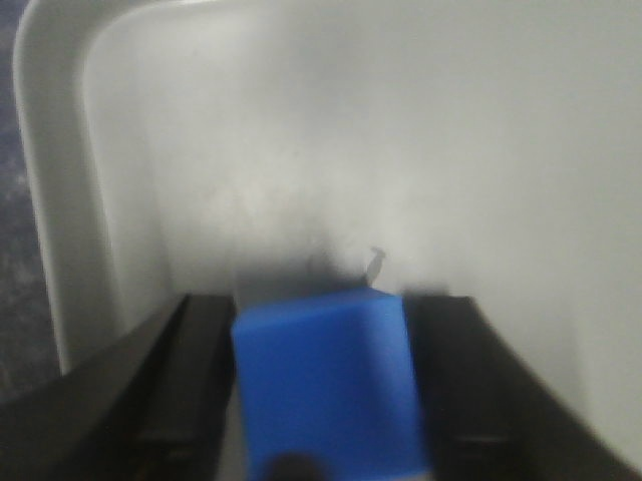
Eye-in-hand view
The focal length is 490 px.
So how far away from us is pixel (x=167, y=65) in this picture? I need it in cm.
Roughly 13.0 cm.

How far from pixel (x=588, y=264) is pixel (x=167, y=65)? I need it in cm.
Roughly 12.9 cm.

Compared with pixel (x=312, y=397), is pixel (x=509, y=32) closer to the camera? Return a boolean.
False

